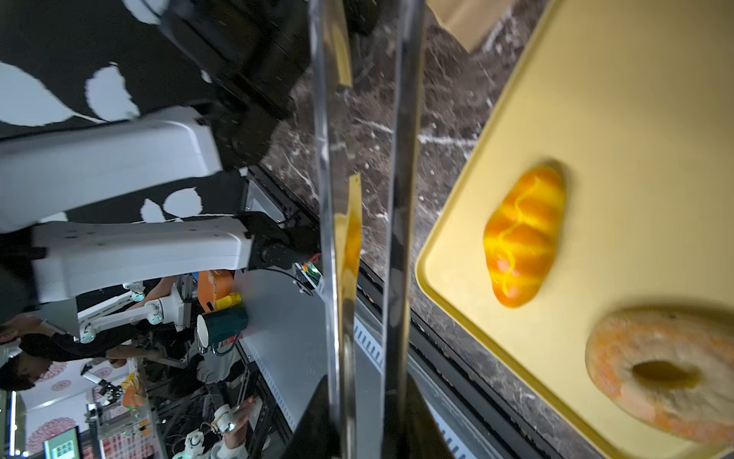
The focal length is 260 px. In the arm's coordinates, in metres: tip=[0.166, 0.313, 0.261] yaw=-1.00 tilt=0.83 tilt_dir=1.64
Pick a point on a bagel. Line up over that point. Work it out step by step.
Bagel: at (658, 352)
Where the gripper would land: (515, 277)
Gap right in the picture ≈ 0.093 m
Gap up in the picture ≈ -0.036 m
Picture right, in the arm's axes = (cos(yaw), sin(yaw)) = (cos(-1.00), sin(-1.00)) = (0.540, -0.841)
Picture up, in the arm's axes = (-sin(yaw), cos(yaw)) = (0.841, 0.540)
Move = gap right · picture right + gap up · picture up = 0.093 · (0.540, -0.841) + (-0.036) · (0.841, 0.540) = (0.020, -0.098) m
New position = tip + move = (0.166, 0.313) + (0.020, -0.098) = (0.186, 0.215) m
Length of the move = √(0.020² + (-0.098)²) = 0.100 m
Already lined up (within 0.02 m)? 0.100 ≥ 0.02, so no
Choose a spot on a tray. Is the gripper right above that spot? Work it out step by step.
Tray: at (617, 99)
Where the gripper would land: (515, 277)
Gap right in the picture ≈ 0.058 m
Gap up in the picture ≈ 0.144 m
Picture right, in the arm's axes = (cos(yaw), sin(yaw)) = (cos(-1.00), sin(-1.00)) = (0.540, -0.841)
Picture up, in the arm's axes = (-sin(yaw), cos(yaw)) = (0.841, 0.540)
Move = gap right · picture right + gap up · picture up = 0.058 · (0.540, -0.841) + 0.144 · (0.841, 0.540) = (0.152, 0.029) m
New position = tip + move = (0.166, 0.313) + (0.152, 0.029) = (0.318, 0.342) m
Length of the move = √(0.152² + 0.029²) = 0.155 m
Lined up (within 0.02 m)? 0.155 ≥ 0.02, so no
